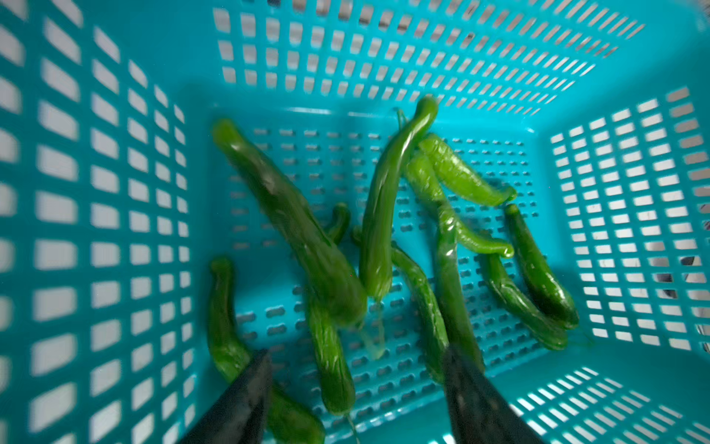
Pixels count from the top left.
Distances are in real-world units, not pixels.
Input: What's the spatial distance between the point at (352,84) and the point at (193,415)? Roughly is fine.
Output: It comes to 18 cm.
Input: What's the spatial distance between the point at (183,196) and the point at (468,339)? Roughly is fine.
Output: It comes to 18 cm.
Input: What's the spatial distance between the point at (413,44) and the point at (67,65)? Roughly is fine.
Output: It comes to 14 cm.
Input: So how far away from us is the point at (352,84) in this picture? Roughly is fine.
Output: About 15 cm.
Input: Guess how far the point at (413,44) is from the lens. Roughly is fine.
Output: Roughly 14 cm from the viewpoint.
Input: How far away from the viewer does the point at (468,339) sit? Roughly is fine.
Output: Roughly 15 cm.
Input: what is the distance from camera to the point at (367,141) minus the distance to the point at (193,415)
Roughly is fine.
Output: The gap is 6 cm.
